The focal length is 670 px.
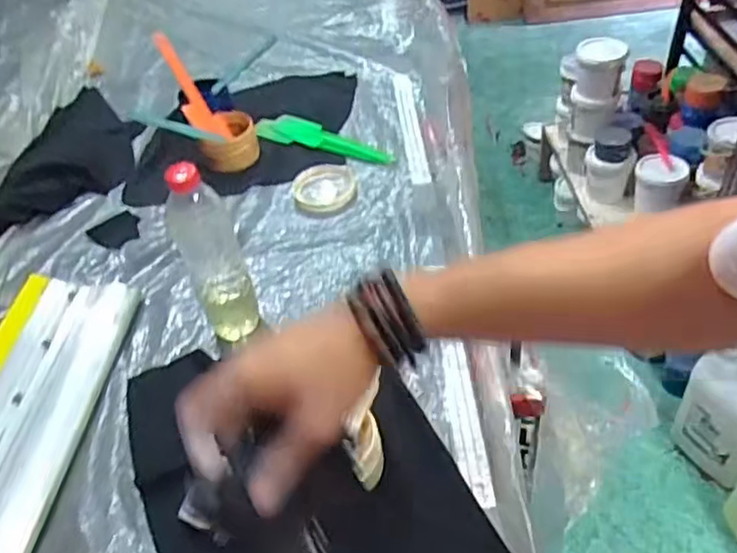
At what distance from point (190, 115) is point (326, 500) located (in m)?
0.71

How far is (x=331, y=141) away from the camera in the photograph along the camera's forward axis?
1090mm

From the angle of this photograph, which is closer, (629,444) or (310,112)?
(310,112)

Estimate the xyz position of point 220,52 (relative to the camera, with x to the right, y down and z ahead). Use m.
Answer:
(-0.316, -0.478, 1.421)

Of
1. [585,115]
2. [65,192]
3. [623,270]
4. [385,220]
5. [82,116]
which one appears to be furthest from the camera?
[585,115]

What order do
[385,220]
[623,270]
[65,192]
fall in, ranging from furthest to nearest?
[65,192] > [385,220] > [623,270]

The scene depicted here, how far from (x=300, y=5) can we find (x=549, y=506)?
125.6cm

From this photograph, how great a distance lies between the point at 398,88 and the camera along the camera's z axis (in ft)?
3.85

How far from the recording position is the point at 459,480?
2.060 ft

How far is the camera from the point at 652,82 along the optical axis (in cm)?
205.9

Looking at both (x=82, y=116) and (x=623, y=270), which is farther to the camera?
(x=82, y=116)

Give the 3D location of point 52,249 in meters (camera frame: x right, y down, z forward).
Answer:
(-0.457, -0.039, 0.962)

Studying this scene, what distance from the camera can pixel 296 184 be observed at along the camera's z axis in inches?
39.95

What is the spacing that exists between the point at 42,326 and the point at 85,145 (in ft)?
1.44

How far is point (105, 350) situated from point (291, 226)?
11.99 inches

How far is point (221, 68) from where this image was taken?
140.0cm

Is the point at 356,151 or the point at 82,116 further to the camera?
the point at 82,116

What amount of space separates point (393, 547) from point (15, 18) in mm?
1528

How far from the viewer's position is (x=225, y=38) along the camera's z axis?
1.45m

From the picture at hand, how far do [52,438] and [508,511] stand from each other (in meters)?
0.47

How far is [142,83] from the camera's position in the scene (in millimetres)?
1343

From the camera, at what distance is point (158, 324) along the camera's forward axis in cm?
84.0

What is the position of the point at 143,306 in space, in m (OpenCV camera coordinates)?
(-0.294, 0.039, 0.869)
